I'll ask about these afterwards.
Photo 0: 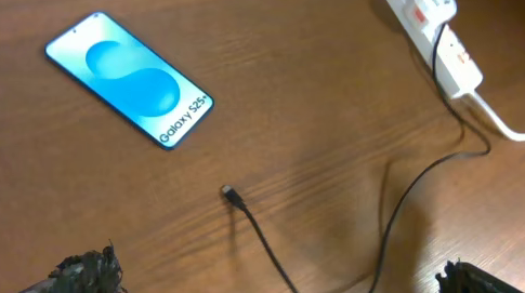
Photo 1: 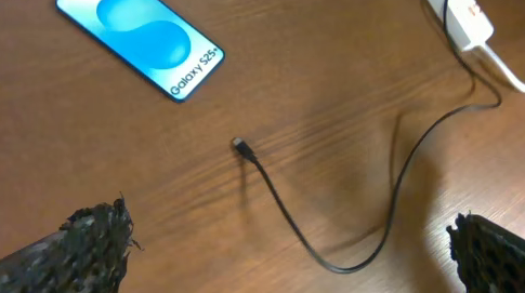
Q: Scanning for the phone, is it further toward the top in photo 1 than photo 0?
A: Yes
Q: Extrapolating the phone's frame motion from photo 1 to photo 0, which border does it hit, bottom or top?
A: Bottom
